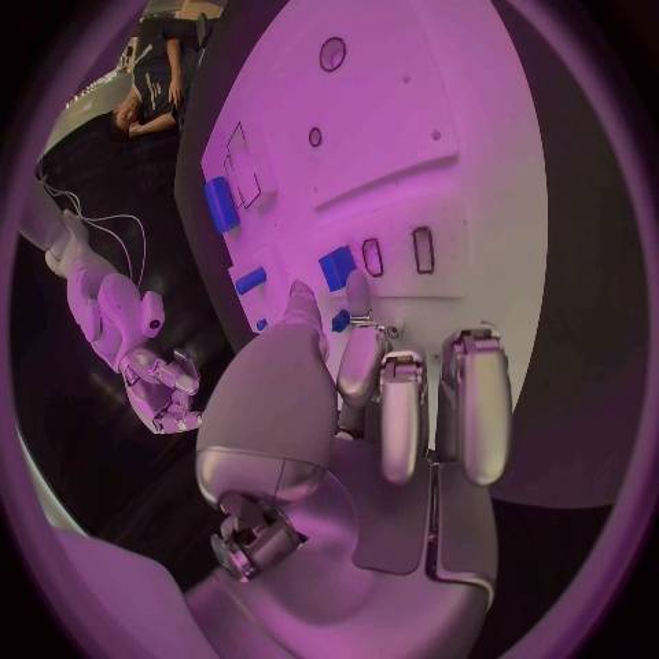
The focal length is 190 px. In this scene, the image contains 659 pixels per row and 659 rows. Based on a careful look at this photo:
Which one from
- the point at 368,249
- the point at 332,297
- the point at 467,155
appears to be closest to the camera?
the point at 467,155

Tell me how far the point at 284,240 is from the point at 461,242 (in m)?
0.16

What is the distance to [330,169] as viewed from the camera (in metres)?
0.12

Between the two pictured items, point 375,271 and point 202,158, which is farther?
point 202,158

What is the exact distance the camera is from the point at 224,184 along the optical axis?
18.6 cm

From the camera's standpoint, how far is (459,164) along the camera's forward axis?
3.00 inches

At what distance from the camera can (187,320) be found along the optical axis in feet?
2.12

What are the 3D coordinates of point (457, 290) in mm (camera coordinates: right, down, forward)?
(80, -21, 102)

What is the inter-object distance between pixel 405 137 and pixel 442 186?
32mm

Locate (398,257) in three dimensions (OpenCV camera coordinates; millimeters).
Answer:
(45, -40, 118)

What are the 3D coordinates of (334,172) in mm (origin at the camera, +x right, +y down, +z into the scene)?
(1, -92, 116)

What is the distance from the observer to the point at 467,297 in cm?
10.5

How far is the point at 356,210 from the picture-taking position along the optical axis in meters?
0.13

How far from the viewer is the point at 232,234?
0.782 ft

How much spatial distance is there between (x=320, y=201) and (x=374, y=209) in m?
0.04

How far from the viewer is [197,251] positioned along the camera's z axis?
0.38 m

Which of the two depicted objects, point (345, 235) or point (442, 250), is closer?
point (442, 250)

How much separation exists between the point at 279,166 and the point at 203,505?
0.92 metres

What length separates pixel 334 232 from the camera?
14.1 centimetres

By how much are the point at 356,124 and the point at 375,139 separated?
0.055 feet

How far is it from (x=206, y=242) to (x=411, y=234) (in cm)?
39.6

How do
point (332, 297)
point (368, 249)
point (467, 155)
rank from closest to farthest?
point (467, 155) < point (368, 249) < point (332, 297)

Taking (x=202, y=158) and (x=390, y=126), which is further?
(x=202, y=158)
